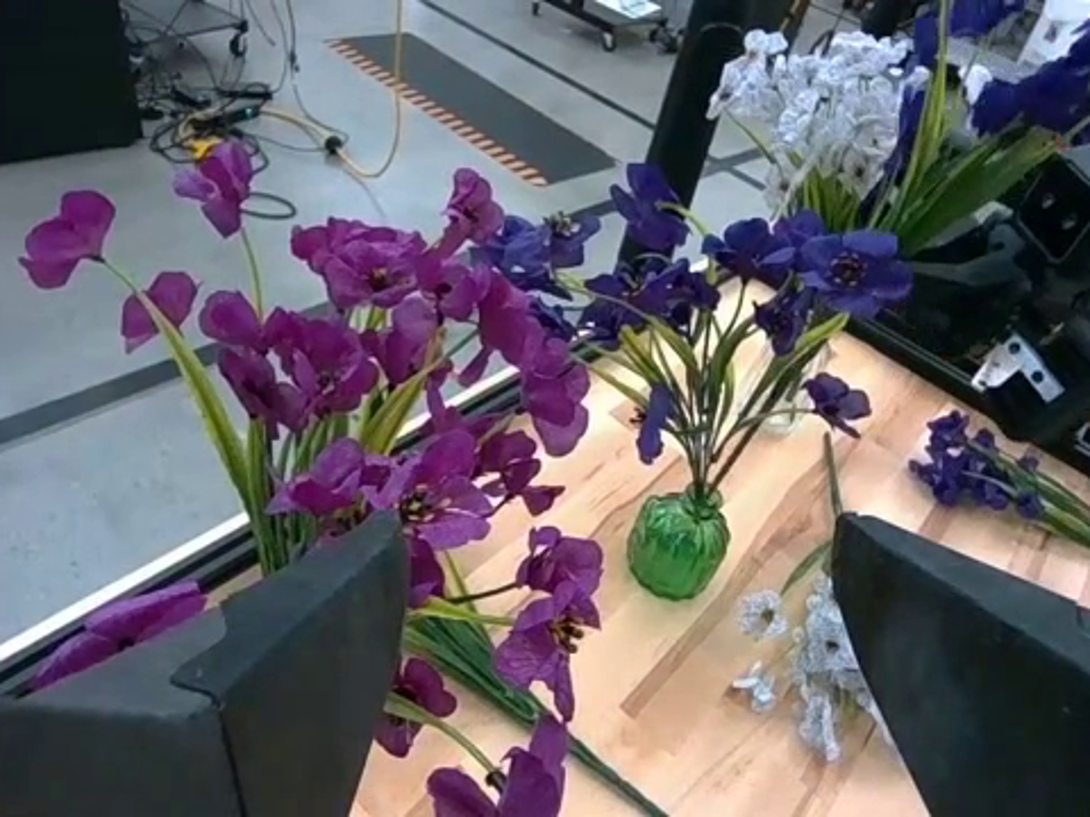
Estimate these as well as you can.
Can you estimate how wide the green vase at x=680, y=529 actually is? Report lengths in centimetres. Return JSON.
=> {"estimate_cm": 7.0}
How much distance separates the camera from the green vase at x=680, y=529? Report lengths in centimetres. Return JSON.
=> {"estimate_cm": 50.3}
